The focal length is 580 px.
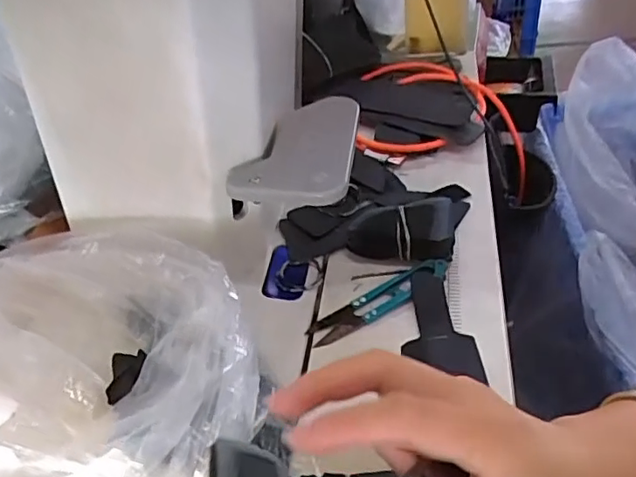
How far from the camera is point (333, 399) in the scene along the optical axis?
235mm

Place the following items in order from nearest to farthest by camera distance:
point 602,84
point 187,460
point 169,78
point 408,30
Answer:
point 187,460
point 169,78
point 408,30
point 602,84

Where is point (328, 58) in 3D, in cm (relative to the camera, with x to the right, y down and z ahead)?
(1.1, -18.3, 58.8)

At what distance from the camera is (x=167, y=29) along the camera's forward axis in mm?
280

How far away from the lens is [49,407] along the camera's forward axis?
278mm

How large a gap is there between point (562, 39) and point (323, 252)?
2116mm

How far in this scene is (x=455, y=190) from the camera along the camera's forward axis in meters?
0.461

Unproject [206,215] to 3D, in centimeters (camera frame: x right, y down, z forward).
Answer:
(-7.0, -1.5, 36.1)

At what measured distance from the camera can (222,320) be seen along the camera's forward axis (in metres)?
0.303

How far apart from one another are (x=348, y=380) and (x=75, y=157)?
0.218 meters

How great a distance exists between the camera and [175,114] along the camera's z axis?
0.315 meters

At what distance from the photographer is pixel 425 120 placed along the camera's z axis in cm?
51.3

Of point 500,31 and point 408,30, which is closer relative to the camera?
point 408,30

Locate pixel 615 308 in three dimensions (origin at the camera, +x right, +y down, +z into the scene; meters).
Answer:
(0.273, 0.065, 0.539)

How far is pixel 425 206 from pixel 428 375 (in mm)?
176

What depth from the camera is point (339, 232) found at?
43.5 centimetres

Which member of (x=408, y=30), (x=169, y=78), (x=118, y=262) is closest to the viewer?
(x=169, y=78)

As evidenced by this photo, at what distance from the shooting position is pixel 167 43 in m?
0.285

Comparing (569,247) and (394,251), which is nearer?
(394,251)

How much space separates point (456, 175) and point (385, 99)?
12.2cm

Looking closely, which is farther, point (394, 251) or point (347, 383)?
point (394, 251)

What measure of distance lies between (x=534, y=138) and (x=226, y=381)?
635 mm
